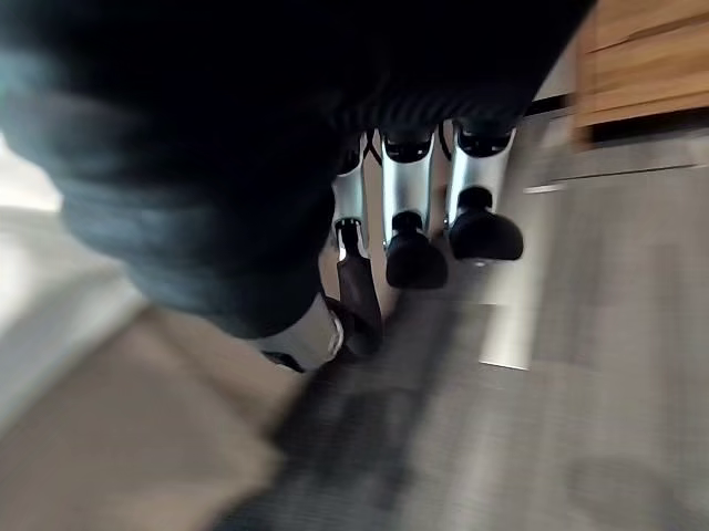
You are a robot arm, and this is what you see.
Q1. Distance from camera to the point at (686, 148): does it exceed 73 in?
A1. No.

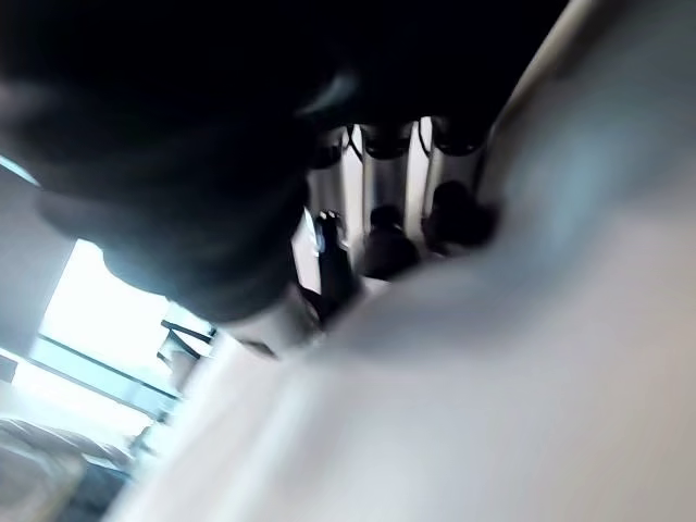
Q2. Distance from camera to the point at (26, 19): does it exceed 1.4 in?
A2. Yes.

